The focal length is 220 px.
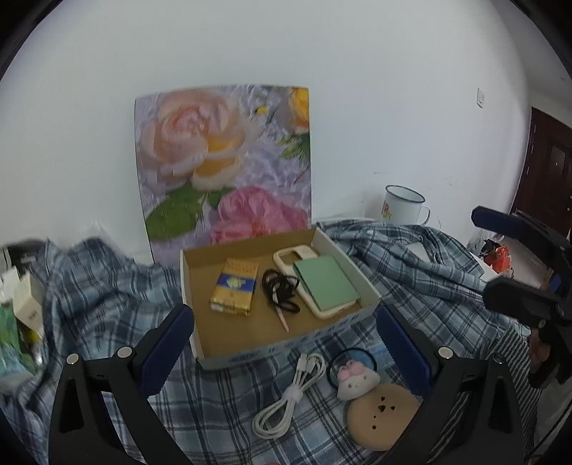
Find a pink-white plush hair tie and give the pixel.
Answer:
(357,379)

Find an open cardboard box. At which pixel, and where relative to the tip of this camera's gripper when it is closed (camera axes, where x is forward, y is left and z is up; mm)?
[286,345], offset (90, -1, -78)

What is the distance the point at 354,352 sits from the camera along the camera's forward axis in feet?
0.740

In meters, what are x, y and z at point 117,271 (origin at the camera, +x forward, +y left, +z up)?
(0.257, 0.252, -0.045)

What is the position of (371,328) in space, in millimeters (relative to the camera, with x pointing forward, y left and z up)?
(267, -117, -119)

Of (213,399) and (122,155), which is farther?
(122,155)

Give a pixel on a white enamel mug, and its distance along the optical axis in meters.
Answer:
[402, 205], 0.439 meters

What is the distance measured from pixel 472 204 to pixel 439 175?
1.830 feet

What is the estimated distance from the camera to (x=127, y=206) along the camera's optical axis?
12.61 inches

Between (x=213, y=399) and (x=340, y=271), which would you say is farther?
(x=340, y=271)

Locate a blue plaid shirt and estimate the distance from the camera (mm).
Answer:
[429,279], 322 mm

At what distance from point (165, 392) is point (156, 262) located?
8.66 inches

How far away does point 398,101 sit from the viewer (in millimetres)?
429

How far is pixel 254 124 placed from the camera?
0.314 m

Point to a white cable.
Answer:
(289,397)

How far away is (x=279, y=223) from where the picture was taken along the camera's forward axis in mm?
387

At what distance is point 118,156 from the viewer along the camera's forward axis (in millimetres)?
268

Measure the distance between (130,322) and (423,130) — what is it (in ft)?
2.695

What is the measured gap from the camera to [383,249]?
0.368 m

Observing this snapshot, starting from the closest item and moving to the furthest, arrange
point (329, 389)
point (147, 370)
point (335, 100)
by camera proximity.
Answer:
point (147, 370) < point (329, 389) < point (335, 100)

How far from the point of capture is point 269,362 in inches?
8.56

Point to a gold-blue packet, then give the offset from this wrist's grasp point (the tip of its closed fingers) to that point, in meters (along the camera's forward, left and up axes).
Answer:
(234, 288), offset (0.155, 0.069, -0.028)

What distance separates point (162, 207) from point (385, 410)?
40.0cm
